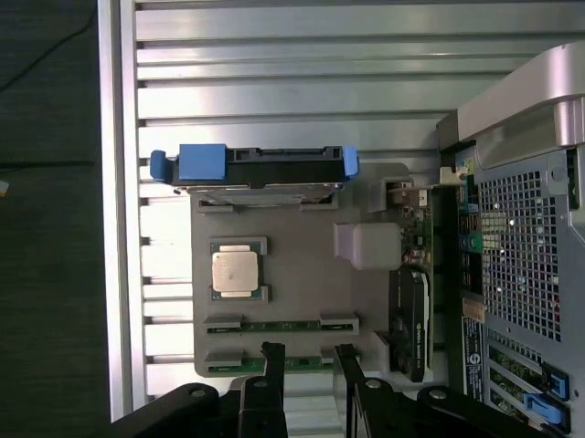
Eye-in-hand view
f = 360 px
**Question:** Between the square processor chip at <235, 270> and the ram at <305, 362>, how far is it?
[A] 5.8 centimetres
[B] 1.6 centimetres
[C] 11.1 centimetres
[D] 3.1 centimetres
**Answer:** [C]

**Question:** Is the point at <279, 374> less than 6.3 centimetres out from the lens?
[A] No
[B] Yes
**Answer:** [A]

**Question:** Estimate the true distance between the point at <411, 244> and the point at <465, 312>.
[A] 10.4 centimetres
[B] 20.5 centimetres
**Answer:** [A]

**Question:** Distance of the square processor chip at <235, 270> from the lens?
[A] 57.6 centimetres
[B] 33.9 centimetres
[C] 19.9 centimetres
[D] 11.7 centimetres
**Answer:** [B]

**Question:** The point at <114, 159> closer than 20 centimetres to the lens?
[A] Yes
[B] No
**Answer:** [B]

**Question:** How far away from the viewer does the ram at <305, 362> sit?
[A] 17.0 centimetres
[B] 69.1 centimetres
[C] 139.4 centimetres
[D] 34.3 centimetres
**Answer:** [D]

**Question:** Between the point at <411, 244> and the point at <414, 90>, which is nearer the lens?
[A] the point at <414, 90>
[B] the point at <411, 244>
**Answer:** [B]

